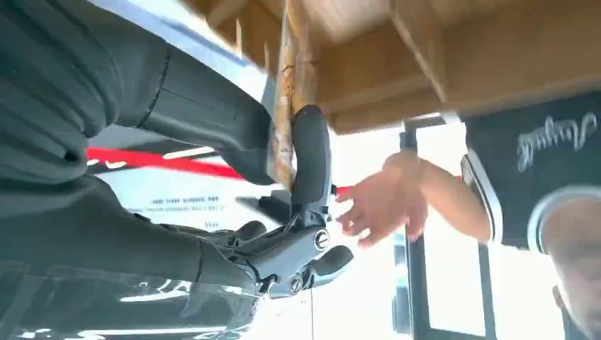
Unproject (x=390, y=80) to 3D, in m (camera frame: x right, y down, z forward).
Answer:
(0.059, -0.061, 0.202)

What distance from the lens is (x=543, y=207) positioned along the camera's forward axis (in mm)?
655

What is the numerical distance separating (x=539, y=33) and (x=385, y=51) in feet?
0.291

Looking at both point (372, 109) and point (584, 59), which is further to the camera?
point (372, 109)

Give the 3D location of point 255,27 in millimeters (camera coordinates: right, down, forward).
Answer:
(-31, -100, 211)

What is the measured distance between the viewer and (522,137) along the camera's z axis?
2.226 feet

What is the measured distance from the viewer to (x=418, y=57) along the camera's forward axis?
18.1 cm

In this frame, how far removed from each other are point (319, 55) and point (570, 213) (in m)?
0.681

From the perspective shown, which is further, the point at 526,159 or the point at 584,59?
the point at 526,159

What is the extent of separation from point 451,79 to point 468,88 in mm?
13

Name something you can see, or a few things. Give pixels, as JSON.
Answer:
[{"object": "card", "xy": [285, 85]}]

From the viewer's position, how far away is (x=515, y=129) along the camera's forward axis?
68.7 centimetres

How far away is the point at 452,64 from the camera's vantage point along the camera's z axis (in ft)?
0.674

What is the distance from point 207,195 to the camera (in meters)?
3.346

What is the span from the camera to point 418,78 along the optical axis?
195mm

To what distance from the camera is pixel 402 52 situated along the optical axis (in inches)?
7.87

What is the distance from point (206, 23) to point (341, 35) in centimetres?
9.7

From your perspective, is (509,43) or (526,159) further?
(526,159)
